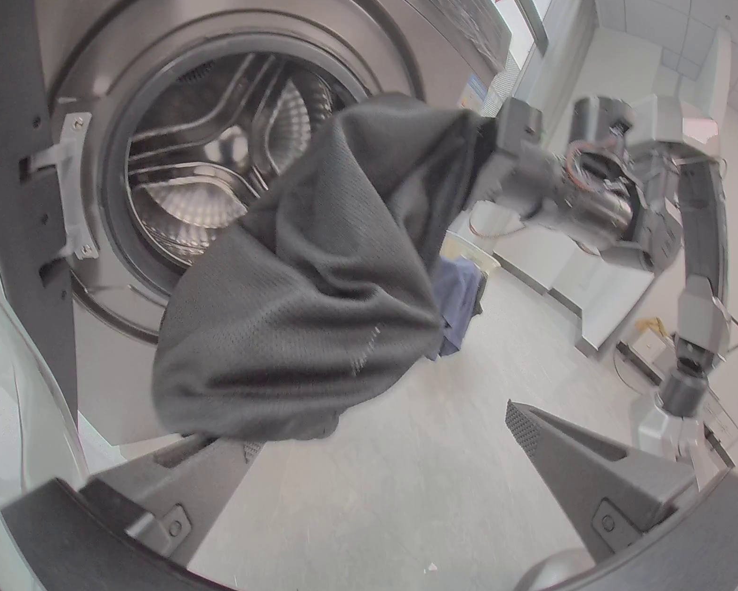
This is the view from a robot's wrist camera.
how far past pixel [260, 90] is pixel [544, 271], depth-wise
=> 156.8 cm
